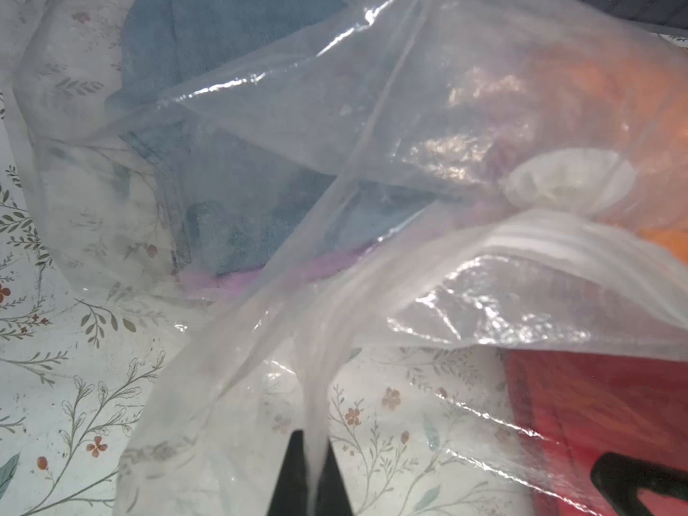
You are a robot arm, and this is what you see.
depth at the surface at x=364, y=398 ... 10.5 inches
the surface at x=364, y=398 to the surface at x=44, y=264 dist ... 10.7 inches
distance between the surface at x=169, y=266 and the surface at x=32, y=29 ... 9.7 inches
distance from camera to the surface at x=44, y=264 ... 8.6 inches
